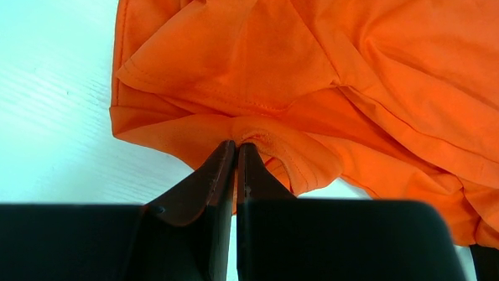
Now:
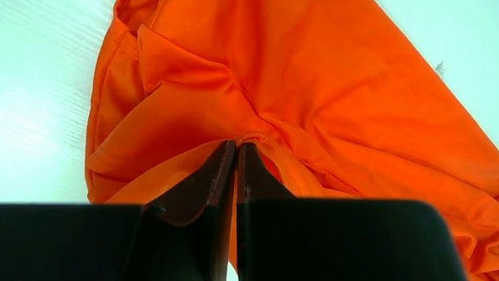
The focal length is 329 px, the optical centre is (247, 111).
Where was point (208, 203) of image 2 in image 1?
on the gripper
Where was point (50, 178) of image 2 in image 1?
[97, 55]
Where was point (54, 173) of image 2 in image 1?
[100, 48]
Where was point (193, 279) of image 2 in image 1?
on the gripper
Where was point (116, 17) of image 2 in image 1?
out of view
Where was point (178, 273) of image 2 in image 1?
on the gripper
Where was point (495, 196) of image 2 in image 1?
out of view
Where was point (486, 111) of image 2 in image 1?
out of view
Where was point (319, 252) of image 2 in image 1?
on the gripper
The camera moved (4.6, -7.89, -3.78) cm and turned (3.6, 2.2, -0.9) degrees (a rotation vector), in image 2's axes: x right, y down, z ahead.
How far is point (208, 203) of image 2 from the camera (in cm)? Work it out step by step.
Same point in image 1: it moves with the camera, so can't triangulate
Estimated depth ≈ 8.1 cm
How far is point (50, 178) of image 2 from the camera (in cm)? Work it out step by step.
Same point in image 1: (97, 55)
Lens distortion: small
With the camera's turn undone = (97, 55) rotated by (-3.6, -2.2, 0.9) degrees = (84, 73)
Shift in y = 73 - 178 = -105 px
Pixels from centre = 73 - 111 = -38 px
Depth = (focal length · move down - pixels from centre · move ahead) / shift = (329 · (-7.89) - (-38) · (-3.78)) / (-105) = (-2595.81 - 143.64) / (-105) = -2739.45 / (-105) = 26.1 cm
